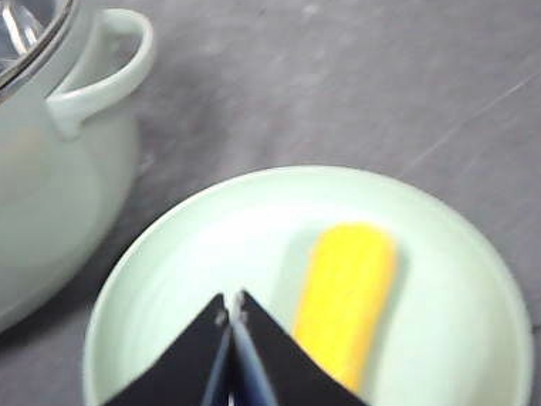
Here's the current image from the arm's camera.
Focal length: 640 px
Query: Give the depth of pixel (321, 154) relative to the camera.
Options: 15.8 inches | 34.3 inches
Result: 15.8 inches
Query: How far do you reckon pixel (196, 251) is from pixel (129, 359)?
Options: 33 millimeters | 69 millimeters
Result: 69 millimeters
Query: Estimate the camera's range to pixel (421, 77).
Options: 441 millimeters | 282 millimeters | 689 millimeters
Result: 441 millimeters
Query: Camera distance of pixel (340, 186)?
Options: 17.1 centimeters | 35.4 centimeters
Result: 35.4 centimeters
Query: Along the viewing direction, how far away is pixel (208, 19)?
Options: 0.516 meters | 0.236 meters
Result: 0.516 meters
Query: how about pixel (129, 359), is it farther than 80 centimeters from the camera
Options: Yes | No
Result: No
